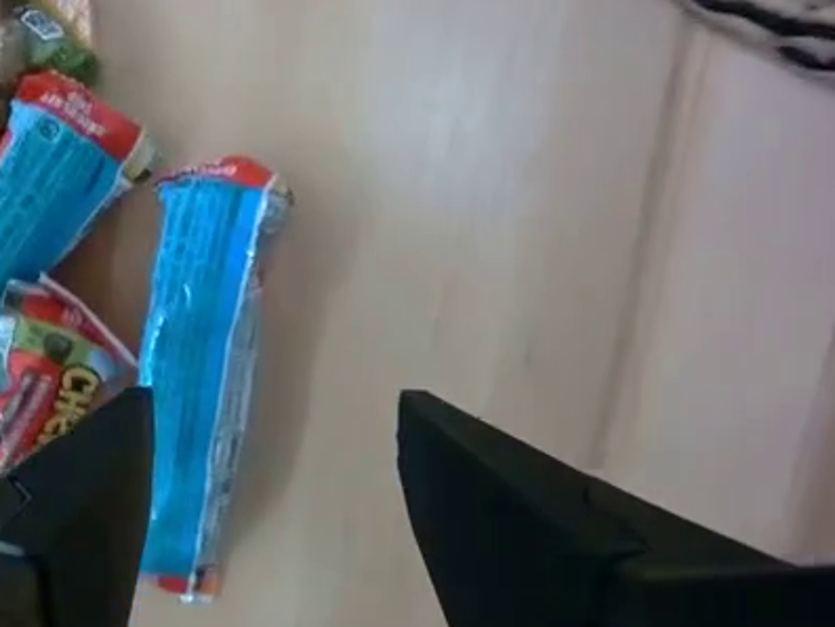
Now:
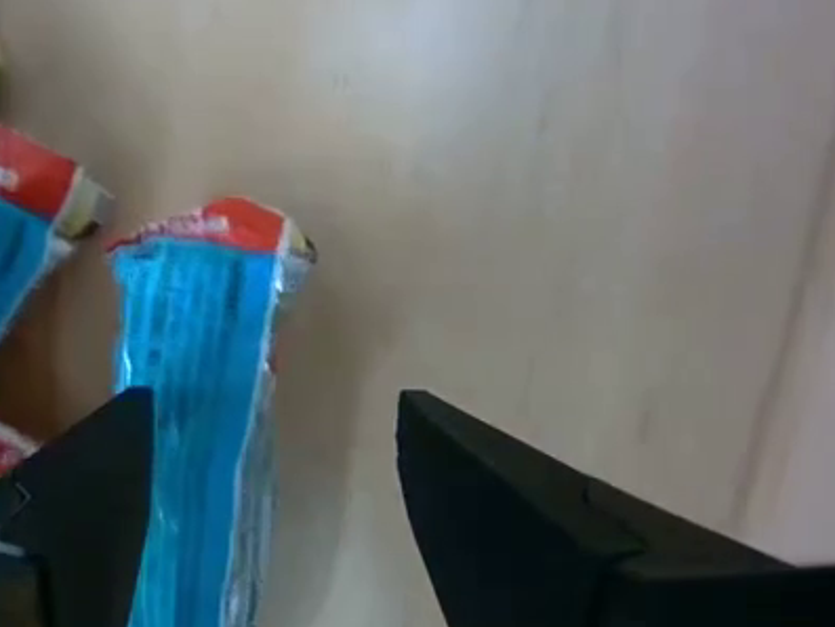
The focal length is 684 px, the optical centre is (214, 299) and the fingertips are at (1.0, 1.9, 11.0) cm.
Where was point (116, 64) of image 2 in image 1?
[174, 67]
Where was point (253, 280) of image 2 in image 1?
[247, 200]
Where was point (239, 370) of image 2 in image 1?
[235, 258]
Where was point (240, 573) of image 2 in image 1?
[225, 425]
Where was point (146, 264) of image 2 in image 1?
[180, 190]
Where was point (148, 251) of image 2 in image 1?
[182, 183]
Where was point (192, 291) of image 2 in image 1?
[208, 206]
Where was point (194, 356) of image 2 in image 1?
[206, 247]
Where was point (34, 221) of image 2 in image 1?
[111, 160]
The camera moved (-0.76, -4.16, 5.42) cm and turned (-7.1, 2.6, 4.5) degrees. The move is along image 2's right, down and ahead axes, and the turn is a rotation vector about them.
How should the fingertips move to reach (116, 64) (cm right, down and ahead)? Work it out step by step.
Match in image 1: (174, 67)
Lens distortion: small
Without the rotation = (174, 67) rotated by (7.1, -2.6, -4.5) degrees = (117, -28)
Disparity in y = -28 - 64 = -92 px
Pixels from centre = -28 - 299 = -327 px
Depth = (focal length * move down - pixels from centre * move ahead) / disparity = (684 * (-4.16) - (-327) * 5.42) / (-92) = (-2845.44 - (-1772.34)) / (-92) = -1073.1 / (-92) = 11.7 cm
Right of the camera = (x - centre x) * depth / focal length = (116 - 214) * 11.7 / 684 = -1.7 cm
Down from the camera = (y - centre y) * depth / focal length = (64 - 299) * 11.7 / 684 = -4.0 cm
Offset = (right, down, depth) - fingertips = (-1.7, -4.0, 11.7) - (1.0, 1.9, 11.0) = (-2.7, -5.9, 0.7) cm
Between the fingers? no
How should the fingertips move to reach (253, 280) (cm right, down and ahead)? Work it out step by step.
Match in image 1: (247, 200)
Lens distortion: small
Without the rotation = (247, 200) rotated by (7.1, -2.6, -4.5) degrees = (205, 110)
Disparity in y = 110 - 280 = -170 px
Pixels from centre = 110 - 299 = -189 px
Depth = (focal length * move down - pixels from centre * move ahead) / disparity = (684 * (-4.16) - (-189) * 5.42) / (-170) = (-2845.44 - (-1024.38)) / (-170) = -1821.06 / (-170) = 10.7 cm
Right of the camera = (x - centre x) * depth / focal length = (253 - 214) * 10.7 / 684 = 0.6 cm
Down from the camera = (y - centre y) * depth / focal length = (280 - 299) * 10.7 / 684 = -0.3 cm
Offset = (right, down, depth) - fingertips = (0.6, -0.3, 10.7) - (1.0, 1.9, 11.0) = (-0.4, -2.2, -0.3) cm
Between the fingers? no
